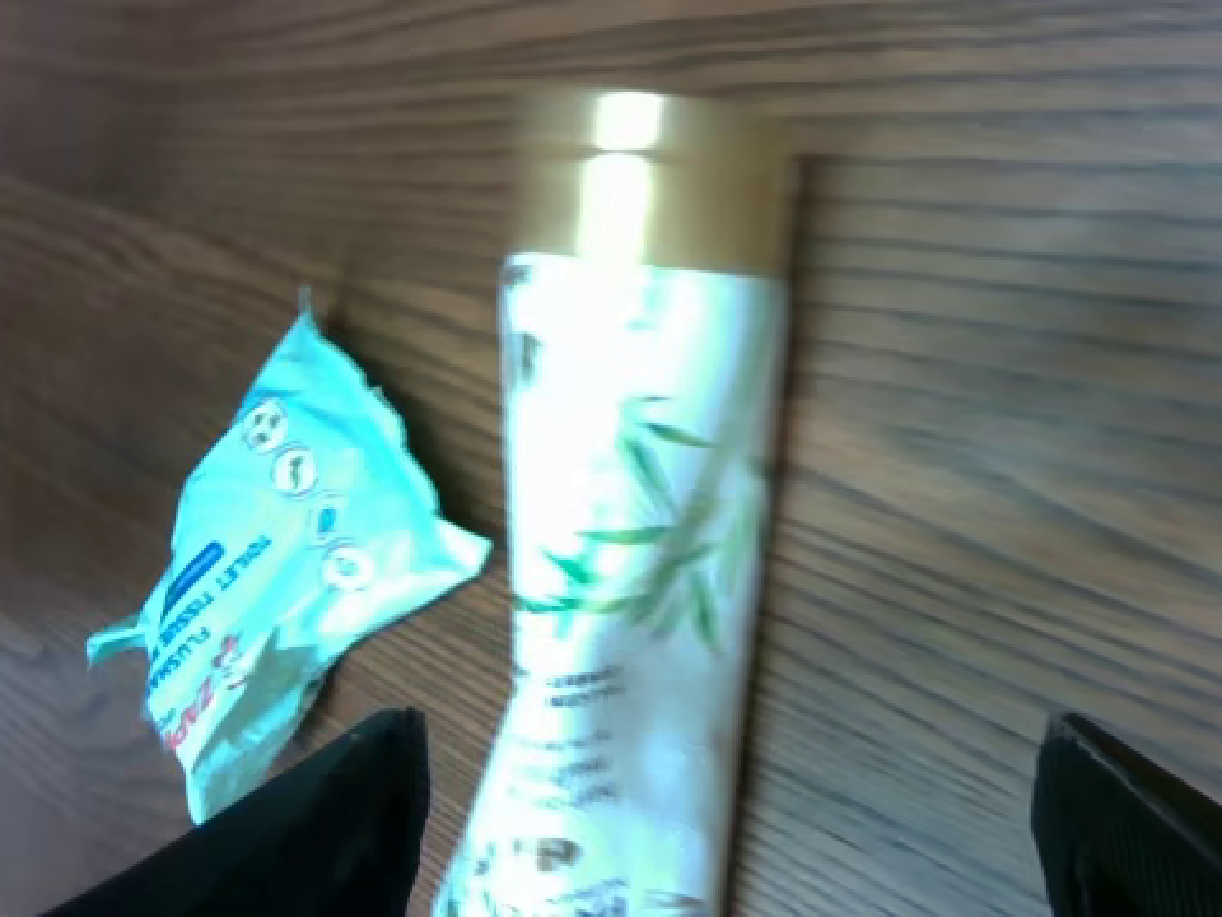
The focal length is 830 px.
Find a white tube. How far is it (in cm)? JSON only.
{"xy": [642, 289], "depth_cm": 12.9}
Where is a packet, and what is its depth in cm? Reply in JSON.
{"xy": [314, 546], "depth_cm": 19.4}
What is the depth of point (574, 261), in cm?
13.0
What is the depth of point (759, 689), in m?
0.173
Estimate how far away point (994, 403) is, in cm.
14.9
